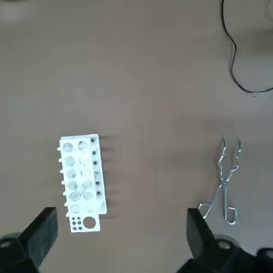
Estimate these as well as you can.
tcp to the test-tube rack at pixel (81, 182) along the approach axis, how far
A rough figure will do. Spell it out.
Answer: Thirteen inches
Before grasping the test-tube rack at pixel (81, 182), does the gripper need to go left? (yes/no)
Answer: Yes
